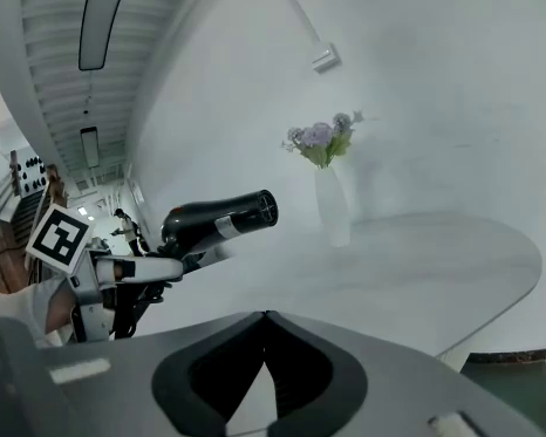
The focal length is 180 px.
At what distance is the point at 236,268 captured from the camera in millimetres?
539

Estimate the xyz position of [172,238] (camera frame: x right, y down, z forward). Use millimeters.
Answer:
(-149, 28, 240)

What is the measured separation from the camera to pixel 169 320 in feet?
1.117

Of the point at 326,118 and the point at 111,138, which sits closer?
the point at 326,118

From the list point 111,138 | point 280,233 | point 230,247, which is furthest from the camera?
point 111,138

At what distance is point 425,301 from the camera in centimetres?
19.5

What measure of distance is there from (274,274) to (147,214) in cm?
324.4

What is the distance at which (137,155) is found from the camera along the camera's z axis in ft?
6.957

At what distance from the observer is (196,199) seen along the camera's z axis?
4.377ft

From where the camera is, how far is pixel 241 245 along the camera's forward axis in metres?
1.141

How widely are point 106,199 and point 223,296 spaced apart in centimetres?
536.0

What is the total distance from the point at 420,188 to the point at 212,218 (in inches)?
23.32

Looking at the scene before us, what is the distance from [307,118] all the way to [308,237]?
43.7cm

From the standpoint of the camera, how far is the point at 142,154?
76.95 inches

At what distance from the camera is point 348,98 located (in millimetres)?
503

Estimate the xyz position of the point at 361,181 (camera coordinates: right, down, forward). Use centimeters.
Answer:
(30.4, -13.1, 57.3)

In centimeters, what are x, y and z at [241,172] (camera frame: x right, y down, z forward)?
(-16.3, -24.3, 91.6)

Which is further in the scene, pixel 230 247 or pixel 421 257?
pixel 230 247

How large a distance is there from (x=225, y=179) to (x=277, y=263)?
2.306 feet

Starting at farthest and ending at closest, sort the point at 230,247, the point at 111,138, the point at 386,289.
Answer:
the point at 111,138 → the point at 230,247 → the point at 386,289

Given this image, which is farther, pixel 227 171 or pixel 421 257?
pixel 227 171

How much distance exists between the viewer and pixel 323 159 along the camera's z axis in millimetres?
412

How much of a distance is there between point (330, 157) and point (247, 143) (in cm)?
53.9
